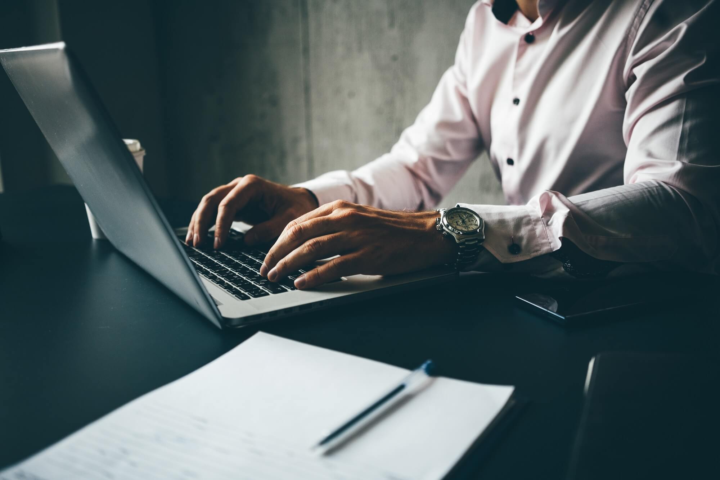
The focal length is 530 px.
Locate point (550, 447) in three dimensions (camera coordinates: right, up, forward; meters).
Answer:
(0.13, -0.14, 0.37)

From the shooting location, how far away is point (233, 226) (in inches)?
41.0

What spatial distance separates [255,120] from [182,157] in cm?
61

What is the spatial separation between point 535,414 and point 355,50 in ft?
8.44

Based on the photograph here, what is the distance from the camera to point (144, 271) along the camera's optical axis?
79 centimetres

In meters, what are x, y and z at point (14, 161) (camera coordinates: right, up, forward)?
(-1.78, 0.41, 2.75)

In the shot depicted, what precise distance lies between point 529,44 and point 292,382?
3.41 feet

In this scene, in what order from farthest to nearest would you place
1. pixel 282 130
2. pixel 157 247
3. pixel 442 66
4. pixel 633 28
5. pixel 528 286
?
pixel 282 130, pixel 442 66, pixel 633 28, pixel 528 286, pixel 157 247

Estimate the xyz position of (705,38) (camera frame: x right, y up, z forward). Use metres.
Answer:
(0.56, 0.33, 0.87)

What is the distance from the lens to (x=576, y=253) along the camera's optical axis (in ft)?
2.41

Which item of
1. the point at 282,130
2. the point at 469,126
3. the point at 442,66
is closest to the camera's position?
the point at 469,126

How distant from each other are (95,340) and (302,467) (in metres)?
0.33

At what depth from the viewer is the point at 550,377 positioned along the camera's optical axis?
1.55 feet

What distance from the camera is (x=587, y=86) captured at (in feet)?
3.59

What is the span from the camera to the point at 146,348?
534 mm

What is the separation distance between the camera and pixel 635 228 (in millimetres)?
756

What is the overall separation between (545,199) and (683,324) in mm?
258

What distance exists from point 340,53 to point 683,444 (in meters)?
2.70

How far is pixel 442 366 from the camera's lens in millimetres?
489

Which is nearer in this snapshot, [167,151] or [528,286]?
[528,286]

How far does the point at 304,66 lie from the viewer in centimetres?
299

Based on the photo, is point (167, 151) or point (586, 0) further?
point (167, 151)
